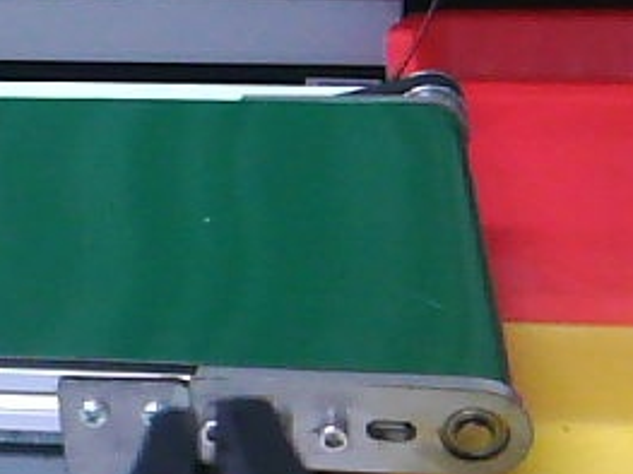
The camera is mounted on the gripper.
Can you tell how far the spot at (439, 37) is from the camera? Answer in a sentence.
Its depth is about 0.579 meters.
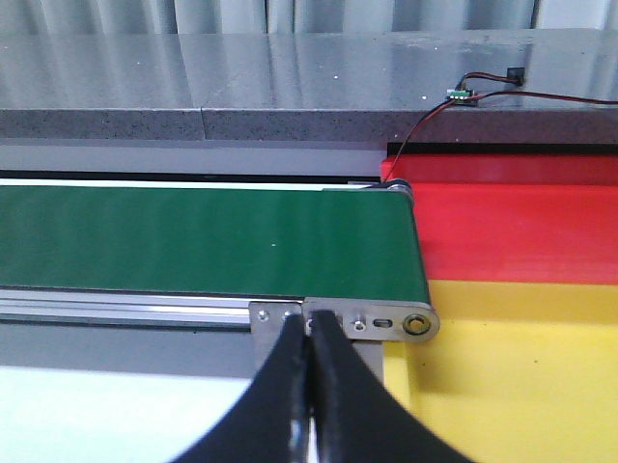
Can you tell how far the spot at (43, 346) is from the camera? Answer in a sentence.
Its depth is about 0.358 meters.
